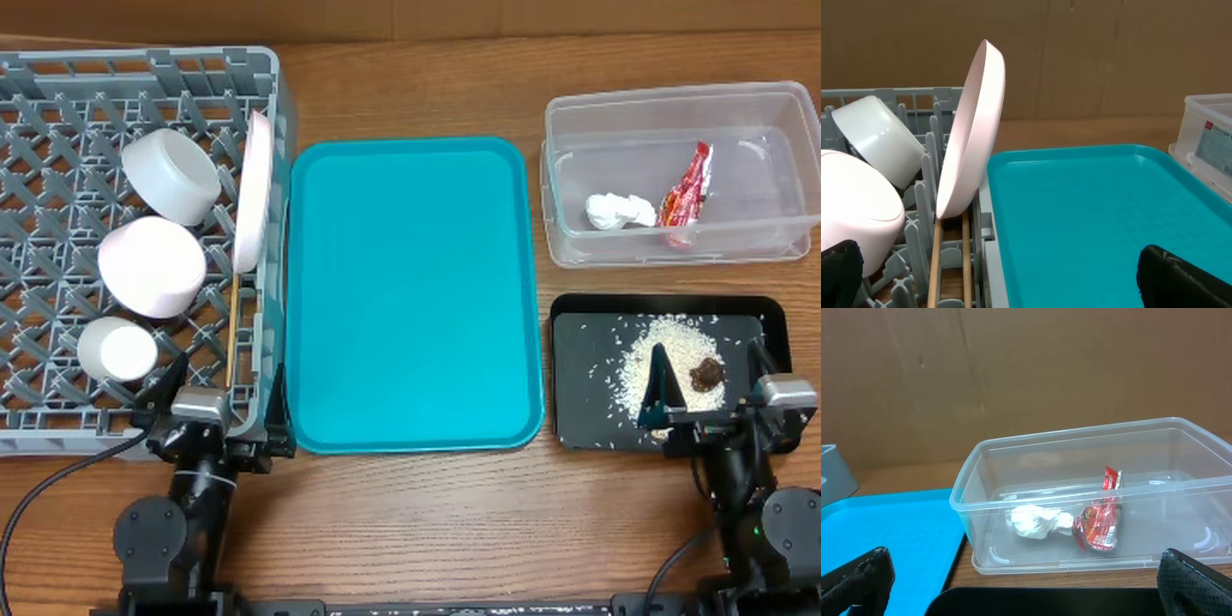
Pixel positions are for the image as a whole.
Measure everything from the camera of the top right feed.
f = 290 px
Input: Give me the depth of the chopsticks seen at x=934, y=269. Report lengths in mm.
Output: The depth is 245 mm.
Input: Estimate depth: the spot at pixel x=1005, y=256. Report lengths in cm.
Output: That's 30.0 cm.
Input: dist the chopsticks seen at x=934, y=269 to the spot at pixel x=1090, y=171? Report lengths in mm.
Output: About 288 mm.
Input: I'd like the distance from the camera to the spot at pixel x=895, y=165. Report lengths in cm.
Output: 29.0 cm.
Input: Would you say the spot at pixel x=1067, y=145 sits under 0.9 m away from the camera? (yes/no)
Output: yes
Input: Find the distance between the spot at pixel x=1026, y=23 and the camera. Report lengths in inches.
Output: Around 21.0 in.
